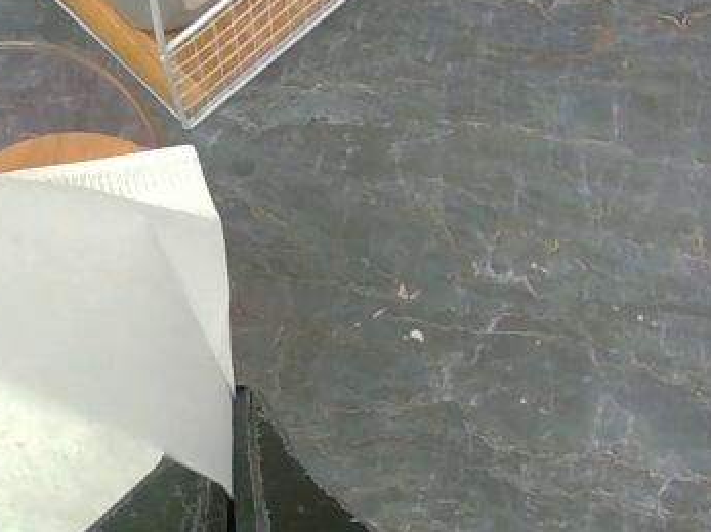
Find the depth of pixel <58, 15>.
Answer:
About 0.54 m.
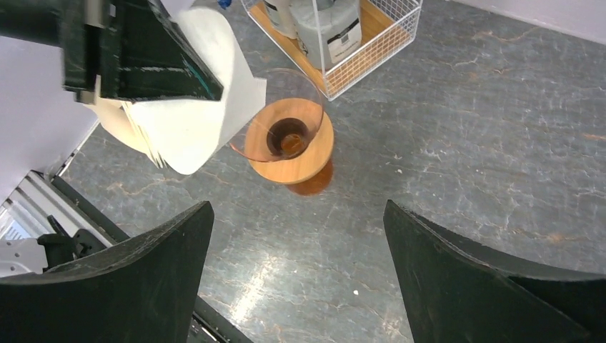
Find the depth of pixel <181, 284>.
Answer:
About 0.11 m.
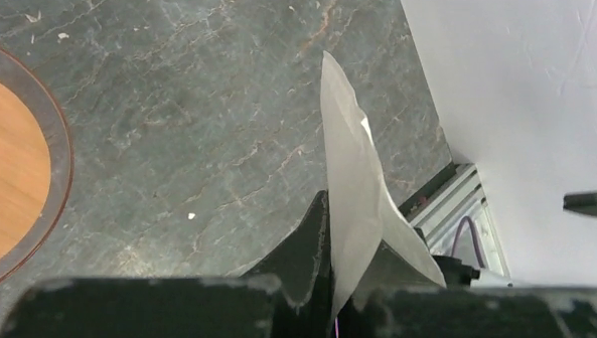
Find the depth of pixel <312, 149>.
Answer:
About 0.56 m.
